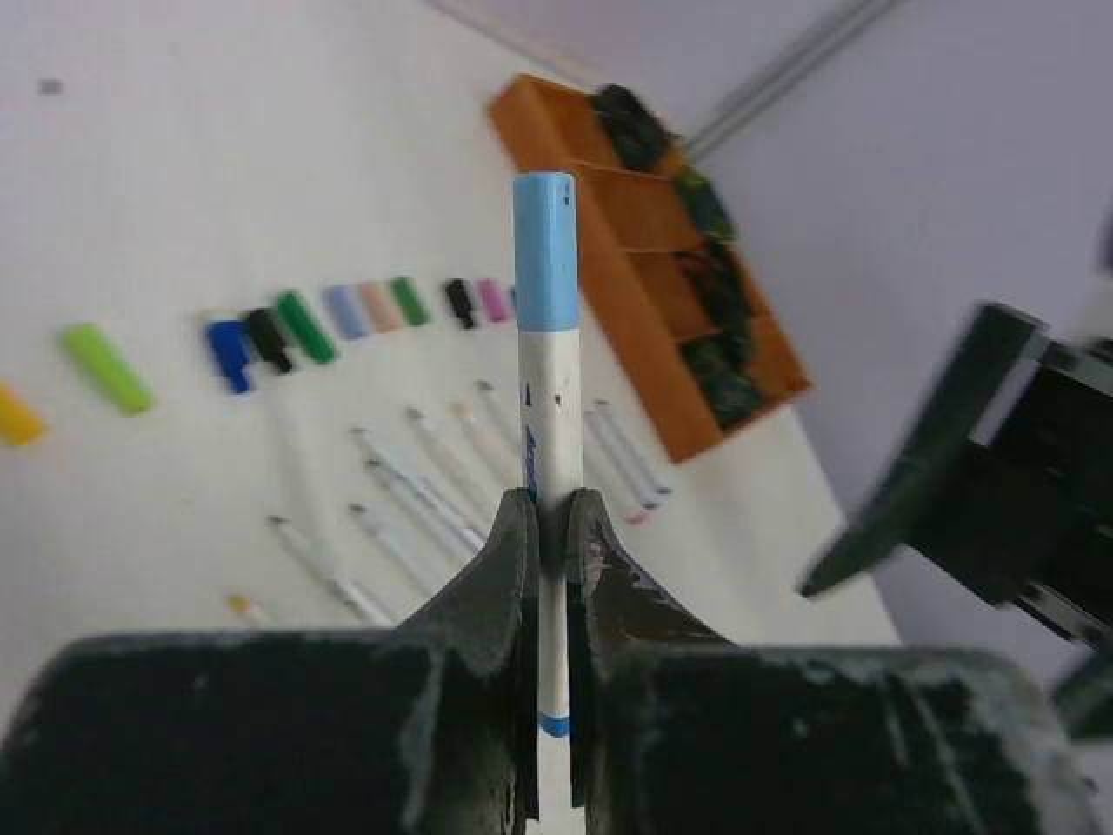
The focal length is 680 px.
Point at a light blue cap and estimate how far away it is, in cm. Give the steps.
Pixel: (546, 287)
Edges: (544, 172), (547, 331)
Size in pixels = sqrt((547 - 544)^2 + (331 - 172)^2) = 159 px
True size ≈ 3.0 cm
Distance = focal length * true size / size in pixels = 680 * 3.0 / 159 = 12.8 cm
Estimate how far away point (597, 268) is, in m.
0.550
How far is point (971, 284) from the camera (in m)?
0.732
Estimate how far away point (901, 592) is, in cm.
78.4
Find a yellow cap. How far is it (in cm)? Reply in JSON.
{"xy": [21, 425], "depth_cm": 23.9}
